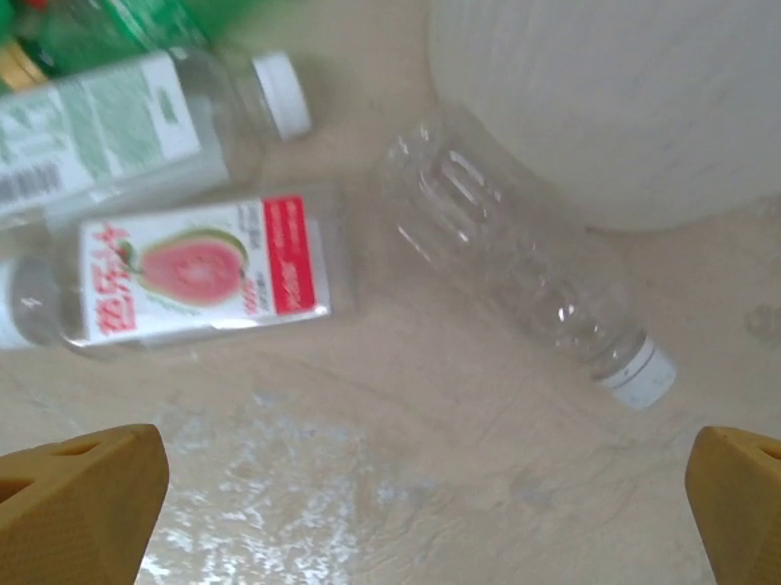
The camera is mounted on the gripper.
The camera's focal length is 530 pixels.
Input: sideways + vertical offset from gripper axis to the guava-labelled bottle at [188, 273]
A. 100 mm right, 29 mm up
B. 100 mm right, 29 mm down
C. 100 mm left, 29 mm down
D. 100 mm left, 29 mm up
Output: C. 100 mm left, 29 mm down
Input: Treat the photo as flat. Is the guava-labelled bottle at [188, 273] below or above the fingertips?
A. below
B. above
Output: B. above
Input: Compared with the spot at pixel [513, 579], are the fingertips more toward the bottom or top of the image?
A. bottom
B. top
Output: B. top
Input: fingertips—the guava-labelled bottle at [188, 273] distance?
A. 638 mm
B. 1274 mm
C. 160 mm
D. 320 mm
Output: C. 160 mm
